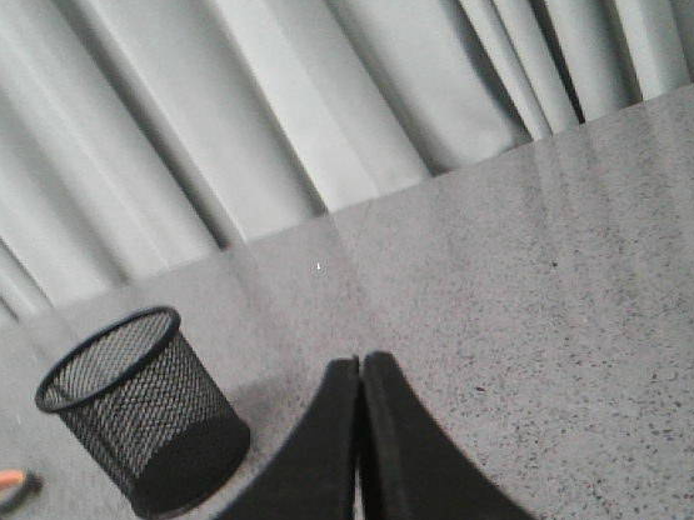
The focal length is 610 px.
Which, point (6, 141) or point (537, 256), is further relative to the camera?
point (6, 141)

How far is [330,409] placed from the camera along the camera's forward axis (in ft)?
0.30

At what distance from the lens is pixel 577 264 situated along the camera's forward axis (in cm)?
40.4

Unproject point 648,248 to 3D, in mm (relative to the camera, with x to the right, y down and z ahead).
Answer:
(190, -8, 384)

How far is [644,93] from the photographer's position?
595 mm

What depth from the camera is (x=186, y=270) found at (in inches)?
29.65

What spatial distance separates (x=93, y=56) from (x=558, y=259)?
0.56 m

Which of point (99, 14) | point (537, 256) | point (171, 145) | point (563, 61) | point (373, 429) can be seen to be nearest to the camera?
point (373, 429)

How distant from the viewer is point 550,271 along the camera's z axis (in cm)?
40.9

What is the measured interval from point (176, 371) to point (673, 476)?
250 mm

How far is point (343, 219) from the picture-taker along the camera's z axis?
2.193 ft

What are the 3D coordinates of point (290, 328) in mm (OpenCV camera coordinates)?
(-46, 56, 508)

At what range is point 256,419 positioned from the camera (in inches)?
16.42

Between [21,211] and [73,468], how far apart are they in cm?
43.4

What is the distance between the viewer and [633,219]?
16.47 inches

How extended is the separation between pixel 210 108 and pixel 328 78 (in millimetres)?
144

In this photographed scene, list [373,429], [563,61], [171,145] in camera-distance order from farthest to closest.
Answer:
[171,145] > [563,61] > [373,429]

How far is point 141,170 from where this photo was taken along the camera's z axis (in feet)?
2.38

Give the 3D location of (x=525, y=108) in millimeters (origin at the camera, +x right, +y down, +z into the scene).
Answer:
(183, -155, 616)

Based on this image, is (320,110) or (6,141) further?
(6,141)

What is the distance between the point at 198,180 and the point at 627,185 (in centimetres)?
49.2

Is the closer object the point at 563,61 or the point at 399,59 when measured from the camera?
the point at 563,61

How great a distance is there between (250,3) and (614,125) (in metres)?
0.37
